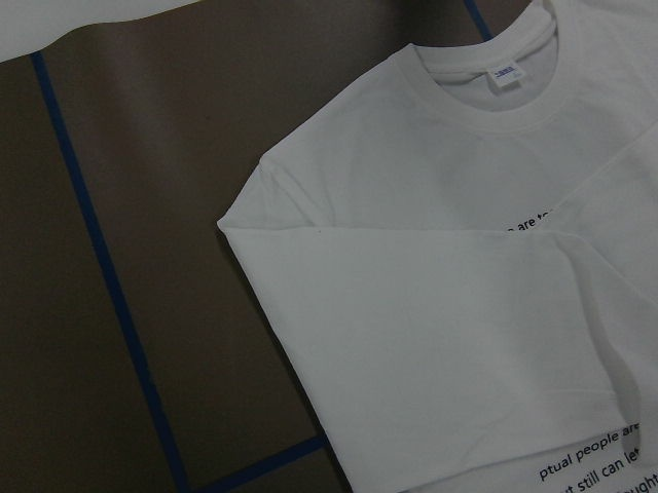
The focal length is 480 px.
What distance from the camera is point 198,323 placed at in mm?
382

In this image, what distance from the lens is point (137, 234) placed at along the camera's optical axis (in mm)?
396

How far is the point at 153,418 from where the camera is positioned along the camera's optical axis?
364 mm

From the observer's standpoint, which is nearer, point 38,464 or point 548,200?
point 38,464

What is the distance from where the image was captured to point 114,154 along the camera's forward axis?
411mm

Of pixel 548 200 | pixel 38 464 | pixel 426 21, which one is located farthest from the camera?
pixel 426 21

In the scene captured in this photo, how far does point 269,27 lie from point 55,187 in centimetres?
23.9

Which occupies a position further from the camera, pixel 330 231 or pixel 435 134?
pixel 435 134

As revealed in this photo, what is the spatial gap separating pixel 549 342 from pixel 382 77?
0.274 m

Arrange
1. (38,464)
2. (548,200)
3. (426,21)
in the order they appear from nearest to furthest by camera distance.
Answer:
1. (38,464)
2. (548,200)
3. (426,21)

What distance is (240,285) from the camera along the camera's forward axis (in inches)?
15.43

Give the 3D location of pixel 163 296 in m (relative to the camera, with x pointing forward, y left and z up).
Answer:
(0.385, 0.133, -0.038)

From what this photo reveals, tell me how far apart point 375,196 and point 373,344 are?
0.126 m

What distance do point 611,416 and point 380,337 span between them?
19.4 cm

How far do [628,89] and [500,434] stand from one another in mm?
346

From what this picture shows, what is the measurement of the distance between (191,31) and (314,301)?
27.6 centimetres

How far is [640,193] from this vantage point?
0.429 m

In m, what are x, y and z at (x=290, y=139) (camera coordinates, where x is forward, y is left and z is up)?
(0.423, 0.035, 0.098)

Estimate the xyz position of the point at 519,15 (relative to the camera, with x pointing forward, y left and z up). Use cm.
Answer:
(46.8, -18.7, 23.0)

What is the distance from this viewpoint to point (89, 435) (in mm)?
358

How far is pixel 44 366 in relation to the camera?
368 mm

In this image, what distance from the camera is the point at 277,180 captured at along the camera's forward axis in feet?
1.354
